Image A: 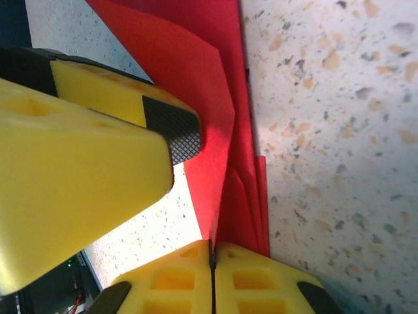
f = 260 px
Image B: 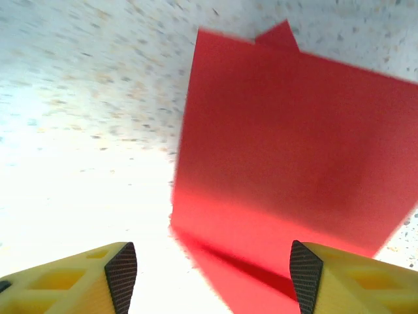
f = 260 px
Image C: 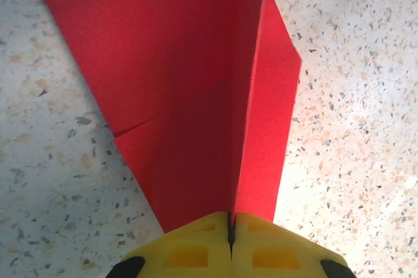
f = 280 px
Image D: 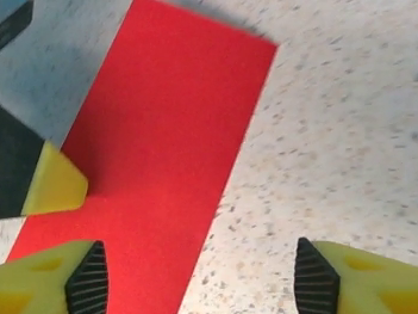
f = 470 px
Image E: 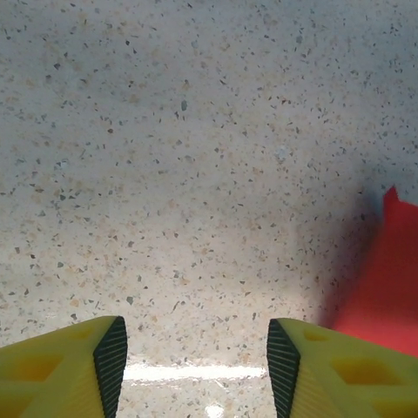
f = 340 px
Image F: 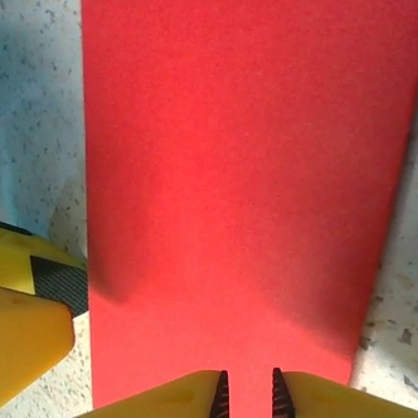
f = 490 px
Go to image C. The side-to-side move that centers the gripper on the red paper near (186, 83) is 2 centimetres left.
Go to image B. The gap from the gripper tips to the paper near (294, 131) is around 7 centimetres.
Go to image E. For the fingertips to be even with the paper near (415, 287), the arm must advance 10 centimetres.
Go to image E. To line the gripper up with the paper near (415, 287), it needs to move 13 centimetres right.
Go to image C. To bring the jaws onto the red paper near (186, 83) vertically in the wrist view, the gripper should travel 4 centimetres up.
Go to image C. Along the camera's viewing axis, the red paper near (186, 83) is 12 centimetres out.
